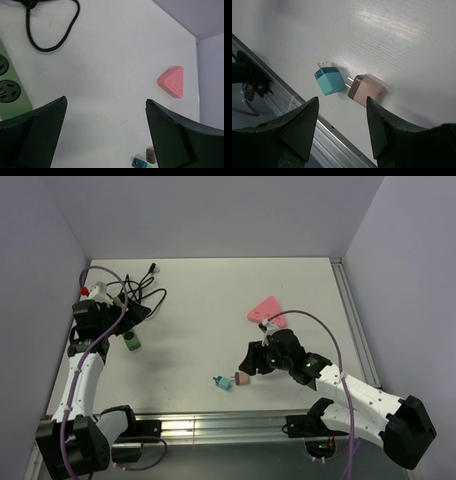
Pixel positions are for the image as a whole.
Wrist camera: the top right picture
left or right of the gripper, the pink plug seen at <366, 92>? right
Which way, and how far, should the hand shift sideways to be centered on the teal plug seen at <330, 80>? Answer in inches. 0.9 in left
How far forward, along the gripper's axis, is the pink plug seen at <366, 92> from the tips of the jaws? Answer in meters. 0.041 m
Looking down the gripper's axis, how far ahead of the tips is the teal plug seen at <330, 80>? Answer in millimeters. 68 mm
